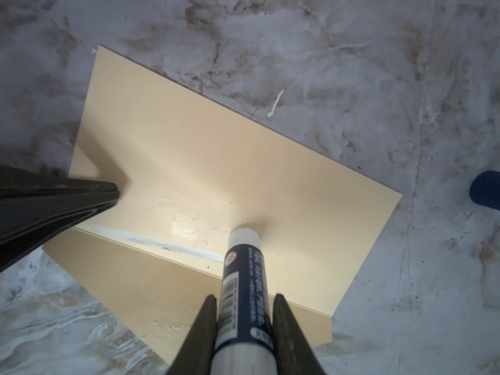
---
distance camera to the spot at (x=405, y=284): 181 mm
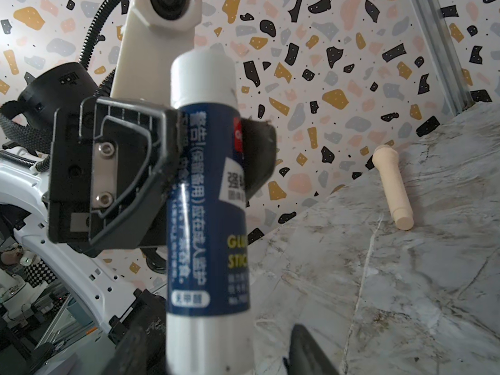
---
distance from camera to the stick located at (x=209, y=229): 85 mm
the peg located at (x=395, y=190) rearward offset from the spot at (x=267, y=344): 92 mm
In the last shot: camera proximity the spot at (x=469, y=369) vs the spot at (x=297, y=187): The spot at (x=469, y=369)
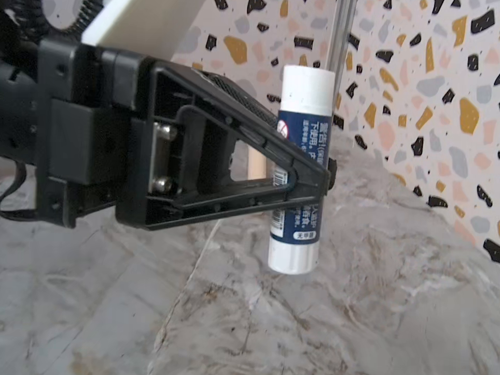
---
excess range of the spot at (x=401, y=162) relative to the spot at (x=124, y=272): 225 mm
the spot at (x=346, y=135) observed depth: 855 mm
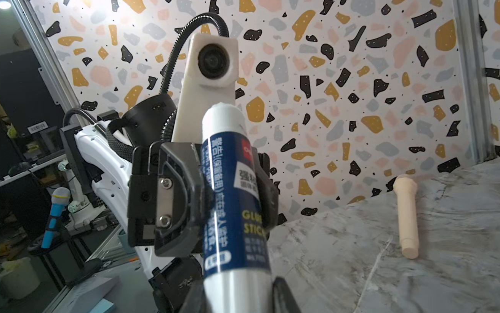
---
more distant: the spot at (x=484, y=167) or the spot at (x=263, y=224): The spot at (x=484, y=167)
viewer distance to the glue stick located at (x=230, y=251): 90 mm
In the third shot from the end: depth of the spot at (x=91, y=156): 140 mm
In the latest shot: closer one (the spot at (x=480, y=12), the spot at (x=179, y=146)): The spot at (x=179, y=146)
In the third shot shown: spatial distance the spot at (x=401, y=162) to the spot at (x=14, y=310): 672 mm
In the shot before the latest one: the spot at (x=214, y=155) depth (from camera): 193 mm
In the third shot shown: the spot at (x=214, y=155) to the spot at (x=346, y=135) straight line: 721 mm
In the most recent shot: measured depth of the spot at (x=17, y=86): 809 mm
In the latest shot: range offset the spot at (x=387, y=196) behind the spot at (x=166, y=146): 523 mm
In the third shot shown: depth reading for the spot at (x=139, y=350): 422 mm
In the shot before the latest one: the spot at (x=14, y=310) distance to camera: 462 mm
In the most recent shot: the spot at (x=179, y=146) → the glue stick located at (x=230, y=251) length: 81 mm
